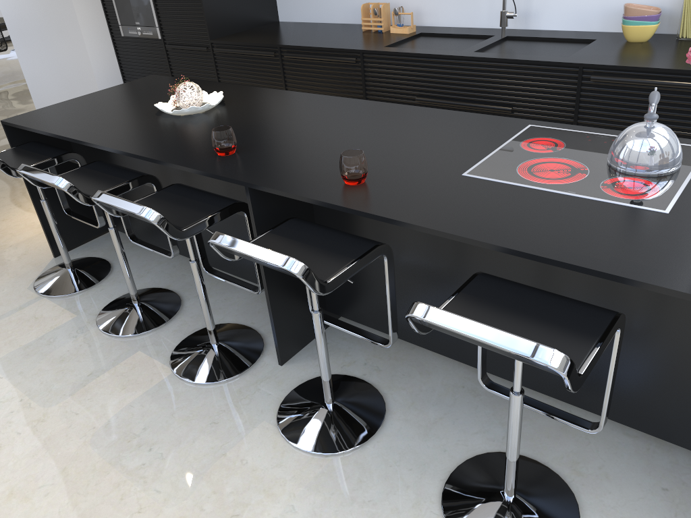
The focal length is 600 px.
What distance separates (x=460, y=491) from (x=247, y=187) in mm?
1255

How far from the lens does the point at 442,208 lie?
1824 mm

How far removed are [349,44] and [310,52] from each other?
30cm

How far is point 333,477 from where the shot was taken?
2.04 meters

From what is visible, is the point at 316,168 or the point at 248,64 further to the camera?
the point at 248,64

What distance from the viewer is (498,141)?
2.27m

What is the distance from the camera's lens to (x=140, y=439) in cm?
228

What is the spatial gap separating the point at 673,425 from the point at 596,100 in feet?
6.26

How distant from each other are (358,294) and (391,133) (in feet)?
2.24

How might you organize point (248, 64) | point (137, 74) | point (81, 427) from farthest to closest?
point (137, 74) > point (248, 64) > point (81, 427)

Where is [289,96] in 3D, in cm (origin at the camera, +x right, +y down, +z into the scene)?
(-29, -84, 310)

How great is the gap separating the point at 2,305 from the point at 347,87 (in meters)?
2.55

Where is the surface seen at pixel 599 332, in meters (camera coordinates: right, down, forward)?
(0.61, 0.18, 1.43)

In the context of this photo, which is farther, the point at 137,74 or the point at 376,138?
the point at 137,74

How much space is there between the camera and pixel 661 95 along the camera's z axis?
2983 millimetres

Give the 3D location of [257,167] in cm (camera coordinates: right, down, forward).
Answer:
(-33, -35, 226)

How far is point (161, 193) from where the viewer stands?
7.94ft

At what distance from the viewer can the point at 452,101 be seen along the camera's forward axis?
3.71 metres

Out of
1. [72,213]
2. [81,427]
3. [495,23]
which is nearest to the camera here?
[81,427]

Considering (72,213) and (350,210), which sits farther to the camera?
(72,213)

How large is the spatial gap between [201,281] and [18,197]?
286 centimetres

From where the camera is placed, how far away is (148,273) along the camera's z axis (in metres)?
3.37

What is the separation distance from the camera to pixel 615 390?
1969mm
